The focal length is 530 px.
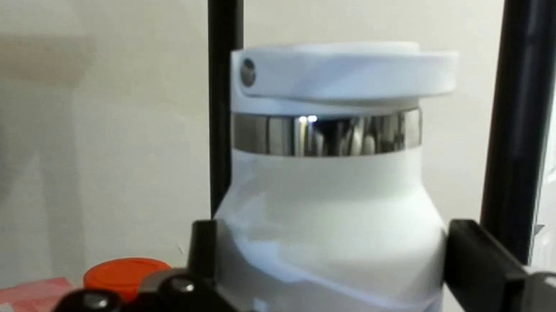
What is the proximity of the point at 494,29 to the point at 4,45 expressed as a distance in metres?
1.127

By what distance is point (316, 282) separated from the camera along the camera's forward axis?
139 millimetres

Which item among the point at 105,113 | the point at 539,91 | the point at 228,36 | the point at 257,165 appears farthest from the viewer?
the point at 105,113

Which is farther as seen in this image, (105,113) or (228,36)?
(105,113)

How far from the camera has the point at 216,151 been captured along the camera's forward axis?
1.474 ft

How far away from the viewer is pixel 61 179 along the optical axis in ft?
1.606

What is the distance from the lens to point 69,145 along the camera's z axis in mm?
494

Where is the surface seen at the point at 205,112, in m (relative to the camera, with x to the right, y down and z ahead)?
(-0.086, -0.051, 0.623)

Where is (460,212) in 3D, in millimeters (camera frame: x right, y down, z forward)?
(426, 134, 1271)

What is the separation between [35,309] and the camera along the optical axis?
17.7 centimetres

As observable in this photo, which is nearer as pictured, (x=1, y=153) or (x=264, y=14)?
(x=1, y=153)

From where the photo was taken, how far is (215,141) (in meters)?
0.449

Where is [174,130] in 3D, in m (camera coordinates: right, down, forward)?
(-0.116, -0.029, 0.590)

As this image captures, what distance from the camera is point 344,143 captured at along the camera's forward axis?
140 millimetres

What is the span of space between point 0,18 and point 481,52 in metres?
1.062

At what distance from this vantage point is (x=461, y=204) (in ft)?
4.173

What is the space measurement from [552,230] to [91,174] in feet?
6.168

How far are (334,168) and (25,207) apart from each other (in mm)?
408

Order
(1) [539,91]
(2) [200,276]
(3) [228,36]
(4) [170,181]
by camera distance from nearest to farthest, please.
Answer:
(2) [200,276] < (1) [539,91] < (3) [228,36] < (4) [170,181]

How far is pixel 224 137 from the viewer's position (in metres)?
0.445

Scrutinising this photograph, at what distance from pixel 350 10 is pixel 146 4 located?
380 millimetres

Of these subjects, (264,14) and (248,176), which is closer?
(248,176)

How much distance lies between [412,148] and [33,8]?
41.9 cm
